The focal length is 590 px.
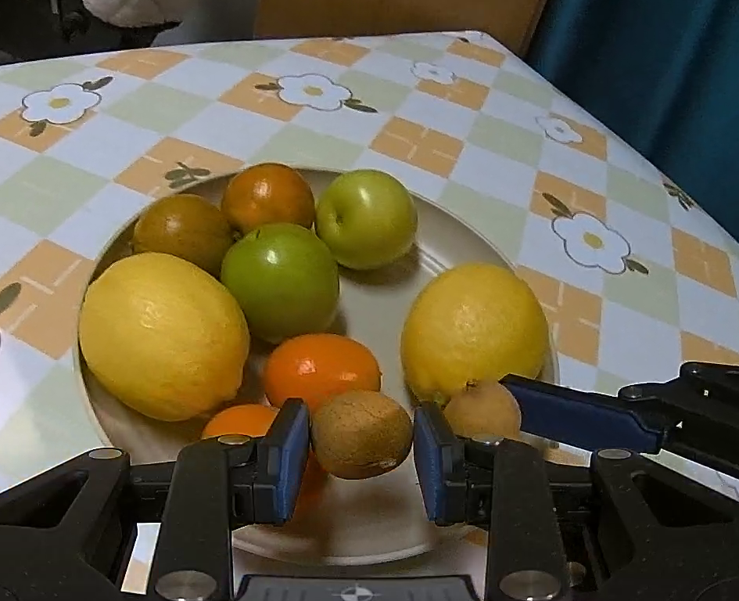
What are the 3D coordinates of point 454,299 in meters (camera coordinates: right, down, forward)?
(0.031, 0.000, 0.211)

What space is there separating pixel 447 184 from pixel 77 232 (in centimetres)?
21.7

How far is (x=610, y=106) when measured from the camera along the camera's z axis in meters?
0.590

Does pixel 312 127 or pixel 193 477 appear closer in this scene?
pixel 193 477

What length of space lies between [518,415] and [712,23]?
50.8 cm

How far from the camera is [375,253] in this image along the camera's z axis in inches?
10.14

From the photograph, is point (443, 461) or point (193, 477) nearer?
point (193, 477)

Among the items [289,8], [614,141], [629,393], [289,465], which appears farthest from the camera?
[289,8]

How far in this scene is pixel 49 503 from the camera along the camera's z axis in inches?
3.14

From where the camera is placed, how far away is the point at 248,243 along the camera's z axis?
0.717 feet

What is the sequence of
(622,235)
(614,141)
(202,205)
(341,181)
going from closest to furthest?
1. (202,205)
2. (341,181)
3. (622,235)
4. (614,141)

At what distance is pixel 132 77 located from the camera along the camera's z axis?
1.211ft

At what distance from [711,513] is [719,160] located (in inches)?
20.76

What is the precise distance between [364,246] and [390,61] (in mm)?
277

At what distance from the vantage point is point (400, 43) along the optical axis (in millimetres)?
502

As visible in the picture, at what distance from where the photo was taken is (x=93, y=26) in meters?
0.850

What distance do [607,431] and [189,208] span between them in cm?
17.6

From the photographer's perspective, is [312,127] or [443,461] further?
[312,127]

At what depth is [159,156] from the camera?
12.39 inches

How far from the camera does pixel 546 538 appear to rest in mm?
71

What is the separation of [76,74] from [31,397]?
0.879 ft

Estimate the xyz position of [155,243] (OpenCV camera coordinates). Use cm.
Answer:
(-8.4, -2.2, 21.9)

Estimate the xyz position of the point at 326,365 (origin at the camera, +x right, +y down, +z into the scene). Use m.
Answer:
(-0.014, 0.022, 0.195)
